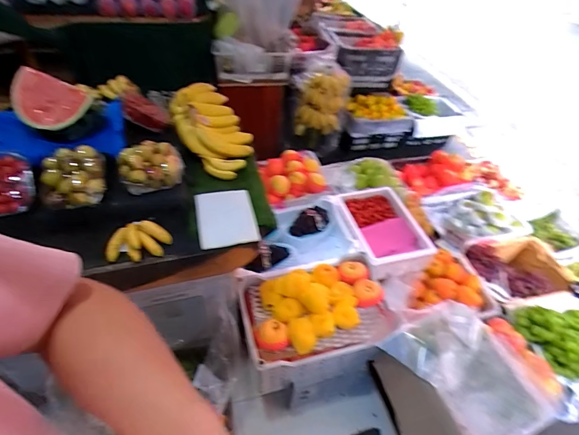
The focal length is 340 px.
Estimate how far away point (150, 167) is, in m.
0.84
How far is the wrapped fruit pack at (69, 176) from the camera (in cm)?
80.4
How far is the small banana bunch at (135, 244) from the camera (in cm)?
83.0
